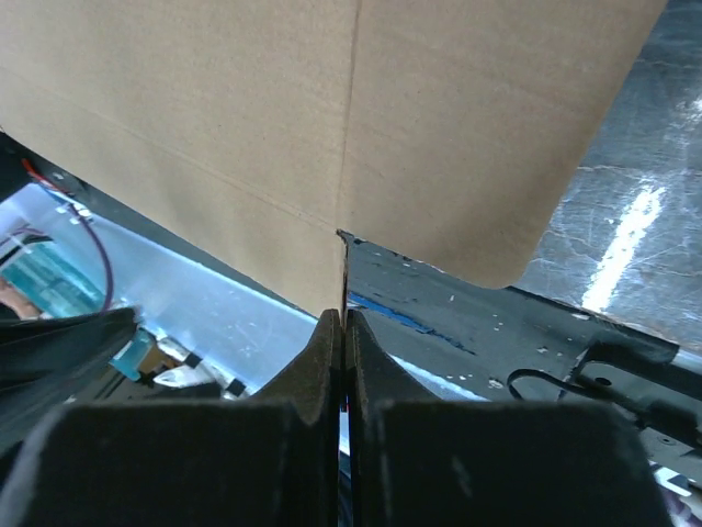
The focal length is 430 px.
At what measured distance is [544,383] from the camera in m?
0.220

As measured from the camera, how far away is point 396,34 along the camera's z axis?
0.112 metres

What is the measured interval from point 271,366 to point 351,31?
17.97 inches

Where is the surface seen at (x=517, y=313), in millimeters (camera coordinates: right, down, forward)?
(77, 23, 197)

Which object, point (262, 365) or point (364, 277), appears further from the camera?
point (262, 365)

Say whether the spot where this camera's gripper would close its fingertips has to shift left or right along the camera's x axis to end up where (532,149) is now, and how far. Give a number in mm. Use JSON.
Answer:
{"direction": "right", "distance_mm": 52}

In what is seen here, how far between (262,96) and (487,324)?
5.87 inches

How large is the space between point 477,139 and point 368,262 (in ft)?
0.403

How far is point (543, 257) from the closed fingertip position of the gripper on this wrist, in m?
0.081

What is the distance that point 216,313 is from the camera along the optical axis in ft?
1.568

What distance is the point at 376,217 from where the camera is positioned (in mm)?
158

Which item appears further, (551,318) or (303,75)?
(551,318)

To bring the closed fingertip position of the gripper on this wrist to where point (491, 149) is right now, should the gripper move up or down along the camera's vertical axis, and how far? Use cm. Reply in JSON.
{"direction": "up", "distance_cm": 5.0}

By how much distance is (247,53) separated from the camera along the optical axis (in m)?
0.144

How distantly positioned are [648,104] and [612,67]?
0.059ft

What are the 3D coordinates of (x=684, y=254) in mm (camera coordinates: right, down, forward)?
(104, -3, 132)

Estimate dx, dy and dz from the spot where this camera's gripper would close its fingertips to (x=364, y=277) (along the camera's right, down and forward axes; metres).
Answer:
(0.011, -0.011, 0.097)

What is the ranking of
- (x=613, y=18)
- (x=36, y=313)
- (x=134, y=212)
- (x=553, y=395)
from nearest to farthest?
(x=613, y=18)
(x=553, y=395)
(x=134, y=212)
(x=36, y=313)

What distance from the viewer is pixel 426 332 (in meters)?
0.253

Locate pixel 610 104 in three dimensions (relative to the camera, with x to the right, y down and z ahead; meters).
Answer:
(0.065, -0.039, 0.105)

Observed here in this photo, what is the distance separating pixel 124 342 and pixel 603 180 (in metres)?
0.177

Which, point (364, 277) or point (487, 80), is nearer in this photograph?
point (487, 80)

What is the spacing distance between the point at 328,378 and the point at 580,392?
0.546 ft

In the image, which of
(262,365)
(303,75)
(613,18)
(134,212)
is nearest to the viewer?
(613,18)

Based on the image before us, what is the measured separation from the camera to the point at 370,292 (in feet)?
0.840

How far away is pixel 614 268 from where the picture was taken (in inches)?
5.90

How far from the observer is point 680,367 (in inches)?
6.61
